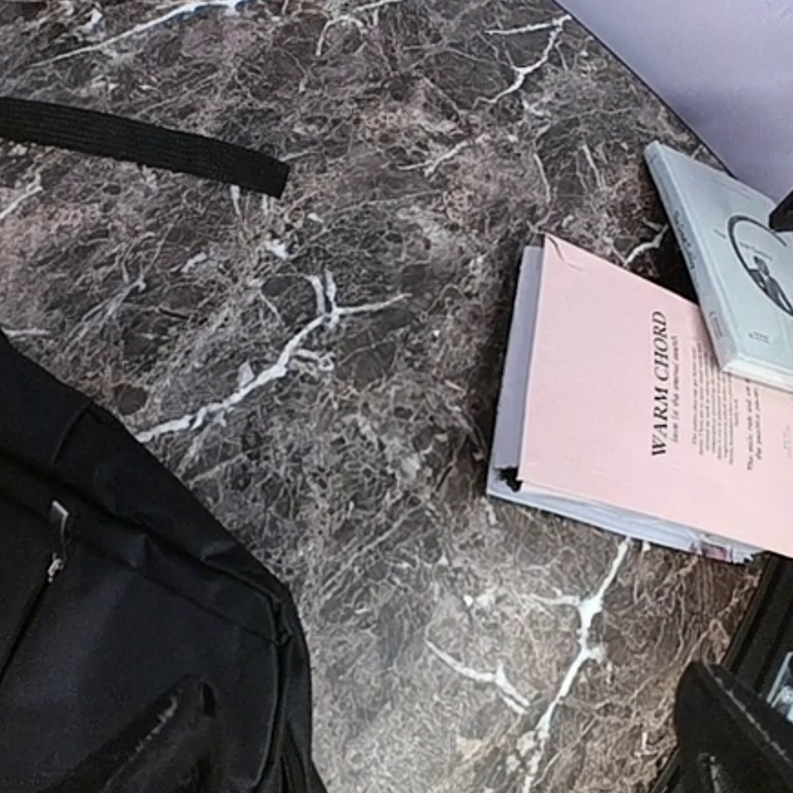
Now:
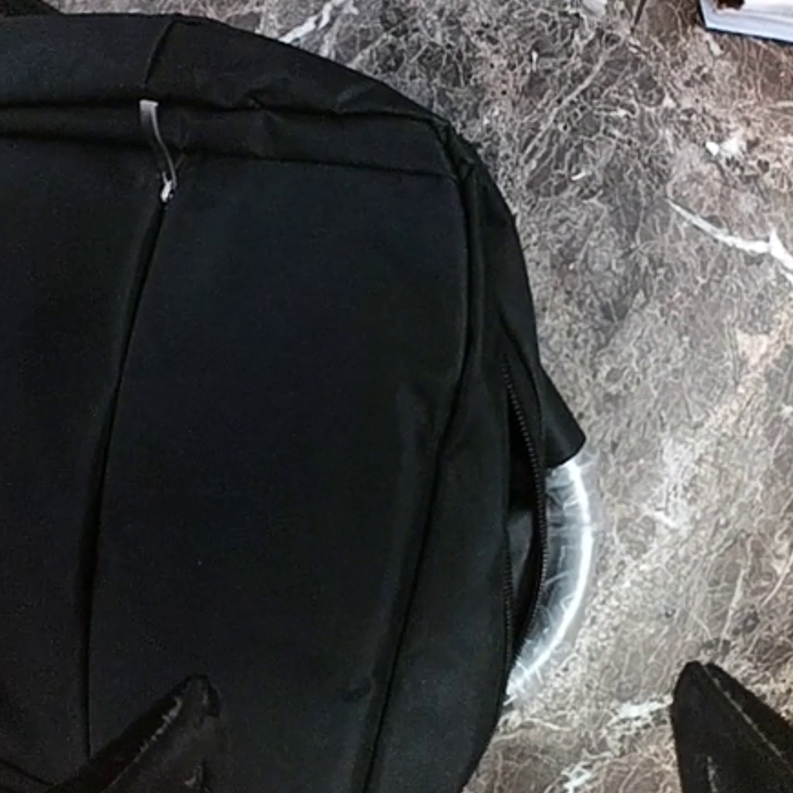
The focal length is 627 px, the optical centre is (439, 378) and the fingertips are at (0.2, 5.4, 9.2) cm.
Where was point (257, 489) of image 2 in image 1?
out of view
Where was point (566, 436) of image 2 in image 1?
out of view
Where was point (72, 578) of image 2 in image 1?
out of view
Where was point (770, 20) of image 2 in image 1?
[540, 499]
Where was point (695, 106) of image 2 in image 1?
[463, 566]
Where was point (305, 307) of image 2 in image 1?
[150, 700]
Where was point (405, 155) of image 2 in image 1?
[245, 616]
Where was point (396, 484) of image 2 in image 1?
out of view
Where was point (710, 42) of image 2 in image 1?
[489, 513]
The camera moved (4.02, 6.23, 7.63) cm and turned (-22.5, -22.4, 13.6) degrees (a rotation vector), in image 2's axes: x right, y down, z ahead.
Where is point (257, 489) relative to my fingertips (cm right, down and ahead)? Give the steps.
Match in image 1: out of view, so can't triangulate
Depth ≈ 17.5 cm
Right of the camera ≈ -5.3 cm
Down from the camera ≈ 3.2 cm
Offset = (right, down, depth) − fingertips = (-5.3, 3.2, 17.5) − (0.2, 5.4, 9.2) = (-5.5, -2.2, 8.3) cm
If I closed now, would that point be between the fingertips? no
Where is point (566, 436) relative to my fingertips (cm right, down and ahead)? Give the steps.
Match in image 1: out of view, so can't triangulate
Depth ≈ 20.4 cm
Right of the camera = (x − centre x) × depth / focal length = (566 − 439) × 20.4 / 627 = 4.1 cm
Down from the camera = (y − centre y) × depth / focal length = (436 − 378) × 20.4 / 627 = 1.9 cm
Offset = (right, down, depth) − fingertips = (4.1, 1.9, 20.4) − (0.2, 5.4, 9.2) = (3.9, -3.5, 11.2) cm
If I closed now, would that point be between the fingertips? no
